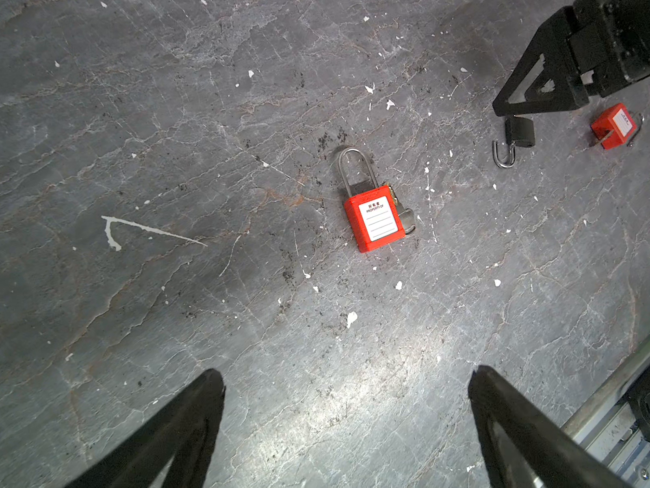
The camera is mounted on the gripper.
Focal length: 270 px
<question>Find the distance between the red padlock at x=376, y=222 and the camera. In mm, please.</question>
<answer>227 millimeters</answer>
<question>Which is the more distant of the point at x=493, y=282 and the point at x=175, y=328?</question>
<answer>the point at x=493, y=282</answer>
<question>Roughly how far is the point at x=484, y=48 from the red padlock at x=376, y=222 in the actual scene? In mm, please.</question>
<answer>263 millimeters</answer>
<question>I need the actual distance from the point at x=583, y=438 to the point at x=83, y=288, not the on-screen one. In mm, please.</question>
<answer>463 millimeters</answer>
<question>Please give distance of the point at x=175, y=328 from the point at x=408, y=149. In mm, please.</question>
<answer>245 millimeters</answer>
